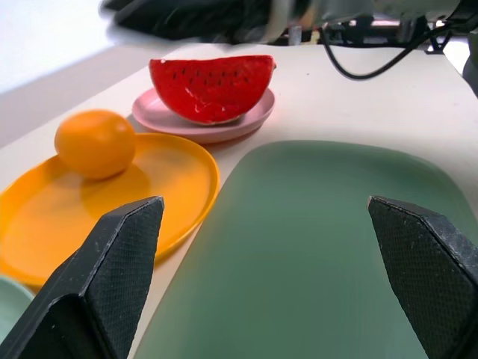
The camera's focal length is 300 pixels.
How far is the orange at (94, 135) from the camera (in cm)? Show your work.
Real size ~ 6.9 cm
Endpoints: (94, 109), (94, 179)
Apparent size = 179 - 109 = 70 px
Depth = focal length * real size / apparent size = 300 * 6.9 / 70 = 29.6 cm
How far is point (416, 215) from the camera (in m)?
0.074
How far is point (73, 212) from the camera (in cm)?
26.0
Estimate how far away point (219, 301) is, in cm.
19.0
